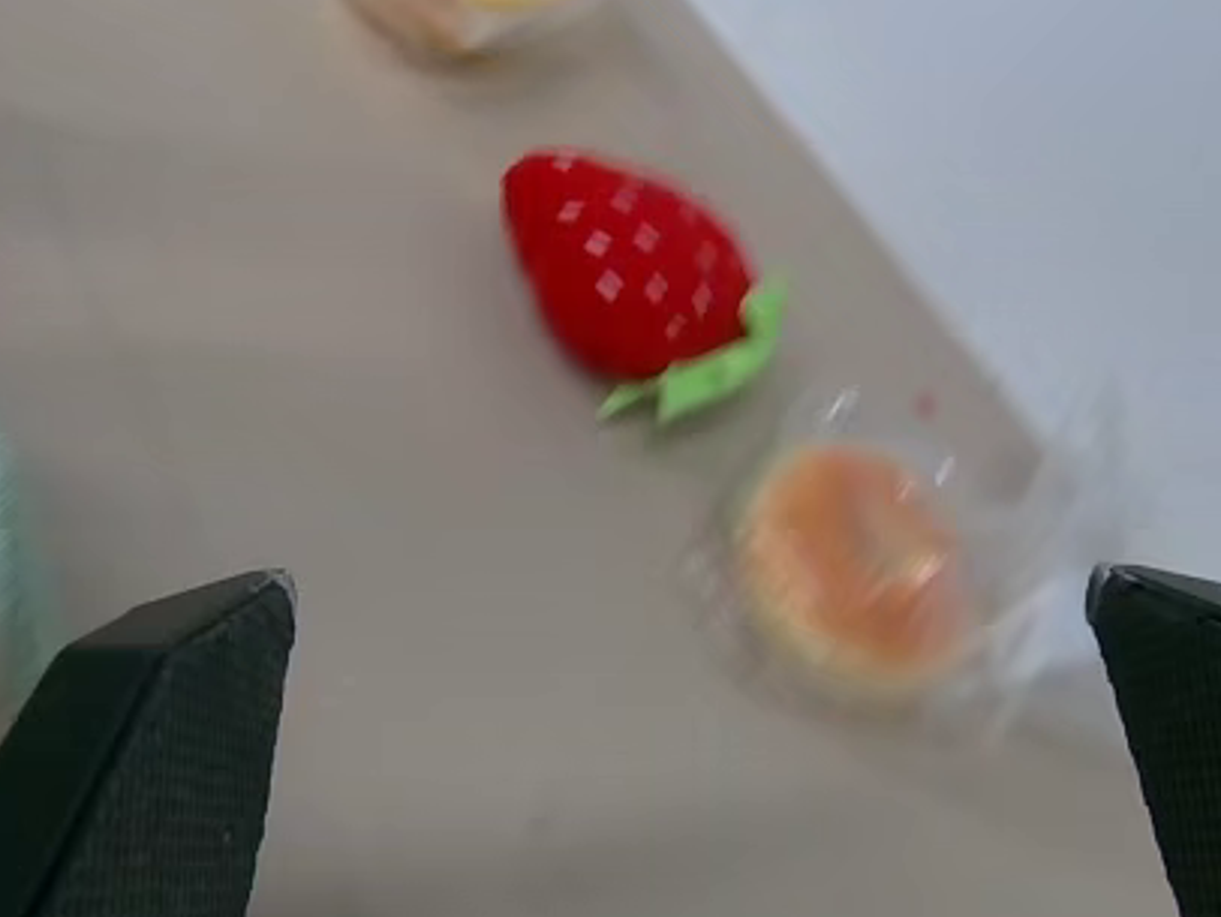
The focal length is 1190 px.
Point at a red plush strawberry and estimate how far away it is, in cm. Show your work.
Pixel: (651, 299)
Opposite edges: (561, 151), (721, 395)
Span in pixels = √((721 - 561)² + (395 - 151)²) = 292 px
True span ≈ 10.4 cm
Distance from the camera = focal length × true span / span in pixels = 1190 × 10.4 / 292 = 42.4 cm
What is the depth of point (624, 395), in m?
0.414
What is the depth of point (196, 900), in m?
0.077
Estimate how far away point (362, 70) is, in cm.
48.1
